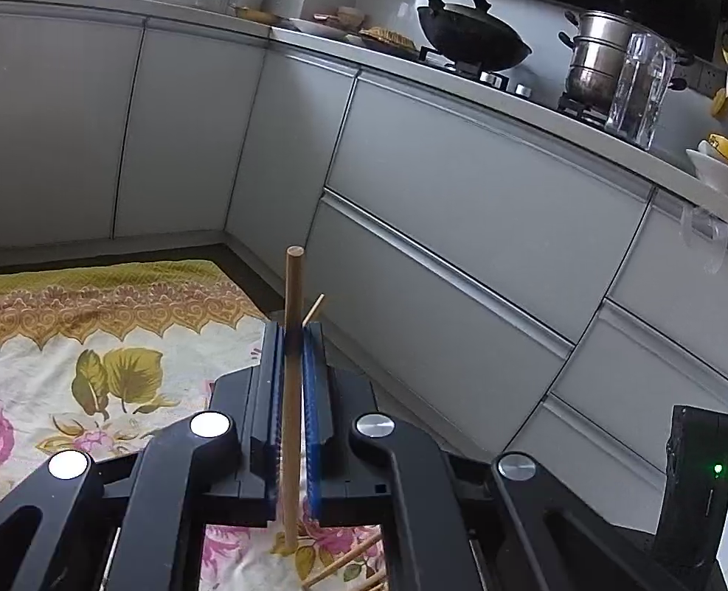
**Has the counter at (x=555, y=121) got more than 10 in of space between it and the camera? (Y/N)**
Y

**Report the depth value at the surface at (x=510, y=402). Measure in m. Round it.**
0.91 m

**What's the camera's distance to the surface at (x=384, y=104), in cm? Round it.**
98 cm

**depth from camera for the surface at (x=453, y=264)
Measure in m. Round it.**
0.95 m

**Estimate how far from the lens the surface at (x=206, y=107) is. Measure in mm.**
1165 mm

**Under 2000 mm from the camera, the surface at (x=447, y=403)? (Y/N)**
Y

